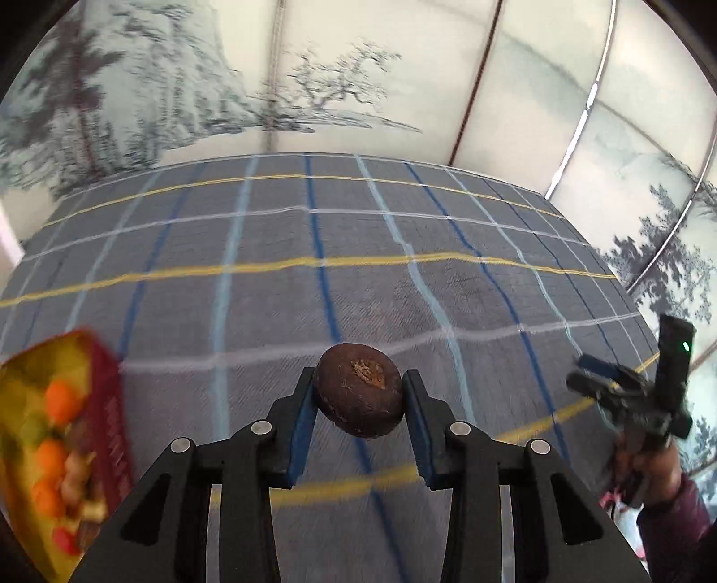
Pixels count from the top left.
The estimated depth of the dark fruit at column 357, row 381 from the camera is 10 cm.
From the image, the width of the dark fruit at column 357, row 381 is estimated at 3 cm.
